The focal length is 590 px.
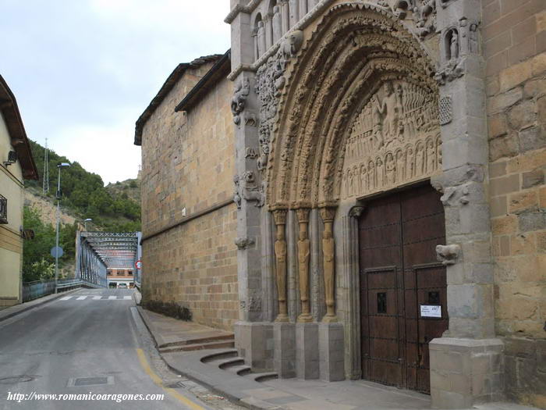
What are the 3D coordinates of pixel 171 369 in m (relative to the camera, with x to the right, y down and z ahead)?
(-1.74, 2.82, 10.09)

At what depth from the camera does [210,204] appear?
50.3 feet

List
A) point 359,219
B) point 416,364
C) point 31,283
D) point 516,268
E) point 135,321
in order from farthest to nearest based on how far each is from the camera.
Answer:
point 31,283 > point 135,321 > point 359,219 > point 416,364 > point 516,268

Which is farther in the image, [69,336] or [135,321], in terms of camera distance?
[135,321]

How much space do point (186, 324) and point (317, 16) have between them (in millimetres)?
9467

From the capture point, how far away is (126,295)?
39.0m

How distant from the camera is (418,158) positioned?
8.37 m

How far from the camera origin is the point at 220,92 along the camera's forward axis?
1498 centimetres

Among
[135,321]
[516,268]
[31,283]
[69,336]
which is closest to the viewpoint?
[516,268]

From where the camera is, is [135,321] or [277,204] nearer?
[277,204]

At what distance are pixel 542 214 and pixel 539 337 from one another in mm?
1221

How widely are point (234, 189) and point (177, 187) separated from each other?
7322 millimetres

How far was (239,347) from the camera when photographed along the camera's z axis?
11.1 m

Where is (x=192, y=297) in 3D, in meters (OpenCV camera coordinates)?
(-2.27, 2.59, 16.48)

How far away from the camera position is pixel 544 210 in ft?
19.0

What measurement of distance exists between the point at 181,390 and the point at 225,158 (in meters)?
7.00

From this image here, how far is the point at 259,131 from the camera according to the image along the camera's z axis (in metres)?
11.4

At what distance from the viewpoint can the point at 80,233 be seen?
187 feet

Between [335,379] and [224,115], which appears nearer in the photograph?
[335,379]

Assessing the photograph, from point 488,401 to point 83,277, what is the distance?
62727 mm

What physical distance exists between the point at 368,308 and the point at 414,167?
2.69 metres

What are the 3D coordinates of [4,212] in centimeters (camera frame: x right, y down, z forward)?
(-1056, 31, 2306)

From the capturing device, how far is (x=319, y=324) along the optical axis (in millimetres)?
10234
